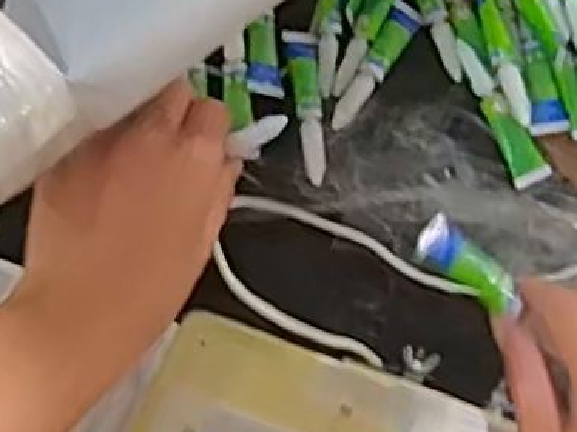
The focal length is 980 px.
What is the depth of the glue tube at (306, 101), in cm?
50.4
